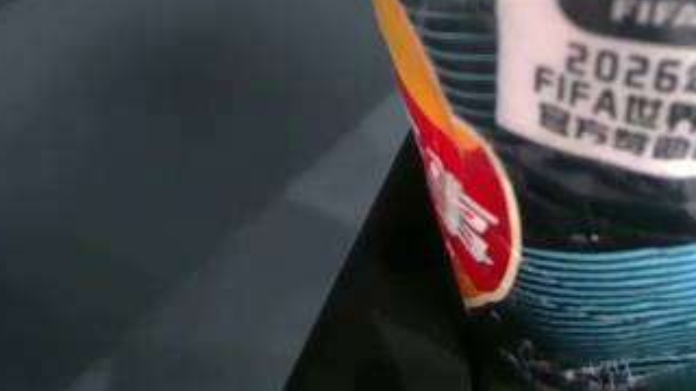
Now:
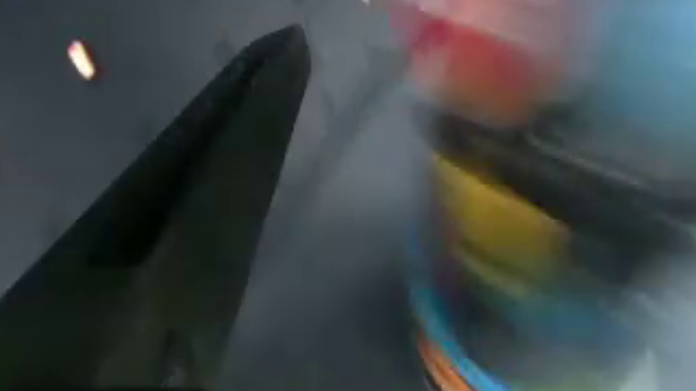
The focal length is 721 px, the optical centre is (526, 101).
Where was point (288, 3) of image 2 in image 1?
out of view
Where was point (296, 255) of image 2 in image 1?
out of view
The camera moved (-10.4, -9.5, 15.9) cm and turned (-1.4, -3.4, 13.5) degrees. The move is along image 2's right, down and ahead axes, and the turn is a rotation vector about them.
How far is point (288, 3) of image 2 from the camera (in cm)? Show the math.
Match in image 1: out of view, so can't triangulate
Depth by eye ≈ 16.2 cm
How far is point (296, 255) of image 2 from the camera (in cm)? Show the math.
Match in image 1: out of view, so can't triangulate
Depth by eye ≈ 19.2 cm
